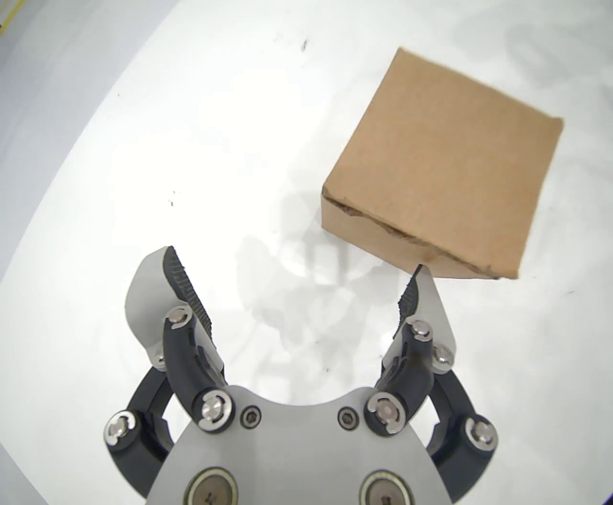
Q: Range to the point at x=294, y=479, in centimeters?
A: Approximately 4.6 centimeters.
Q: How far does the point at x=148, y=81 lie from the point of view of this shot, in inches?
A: Depth: 8.2 inches.
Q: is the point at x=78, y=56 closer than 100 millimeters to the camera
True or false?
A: false
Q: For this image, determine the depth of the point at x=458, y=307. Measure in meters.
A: Around 0.164 meters.
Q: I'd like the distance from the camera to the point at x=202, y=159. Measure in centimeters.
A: That's 19.6 centimeters.
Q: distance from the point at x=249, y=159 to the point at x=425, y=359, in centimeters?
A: My estimate is 18.4 centimeters.
